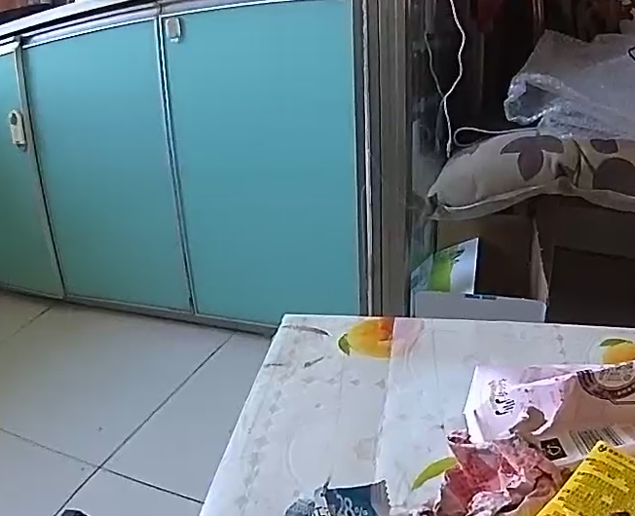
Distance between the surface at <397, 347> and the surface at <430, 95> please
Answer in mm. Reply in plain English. The actual distance between the surface at <397, 347> and the surface at <430, 95> is close to 637 mm.
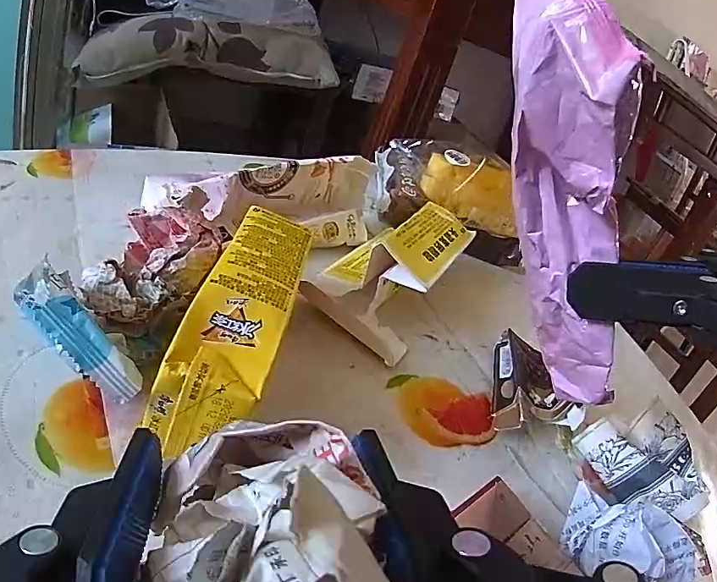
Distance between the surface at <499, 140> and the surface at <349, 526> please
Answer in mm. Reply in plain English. The actual distance between the surface at <499, 140> and the surface at <349, 526> is close to 1877 mm.
